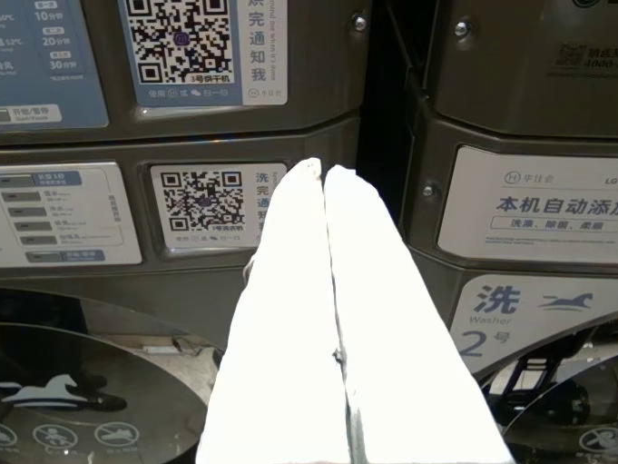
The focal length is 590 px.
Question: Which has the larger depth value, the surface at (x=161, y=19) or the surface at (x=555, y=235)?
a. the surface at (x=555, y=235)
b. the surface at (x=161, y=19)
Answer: a. the surface at (x=555, y=235)

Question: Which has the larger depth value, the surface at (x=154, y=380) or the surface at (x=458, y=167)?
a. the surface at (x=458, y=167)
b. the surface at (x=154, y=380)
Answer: b. the surface at (x=154, y=380)

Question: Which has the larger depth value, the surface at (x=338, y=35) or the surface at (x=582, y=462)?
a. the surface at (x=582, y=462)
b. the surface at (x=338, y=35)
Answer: a. the surface at (x=582, y=462)

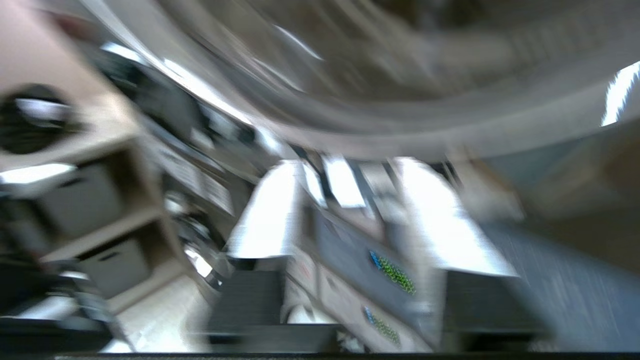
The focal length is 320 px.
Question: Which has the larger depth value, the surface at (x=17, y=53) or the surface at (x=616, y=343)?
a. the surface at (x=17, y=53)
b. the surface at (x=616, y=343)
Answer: a. the surface at (x=17, y=53)

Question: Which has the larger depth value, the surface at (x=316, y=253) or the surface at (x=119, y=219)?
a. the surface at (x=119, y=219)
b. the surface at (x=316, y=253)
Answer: a. the surface at (x=119, y=219)

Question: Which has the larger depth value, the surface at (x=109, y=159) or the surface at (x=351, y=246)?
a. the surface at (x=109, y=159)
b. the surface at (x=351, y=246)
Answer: a. the surface at (x=109, y=159)

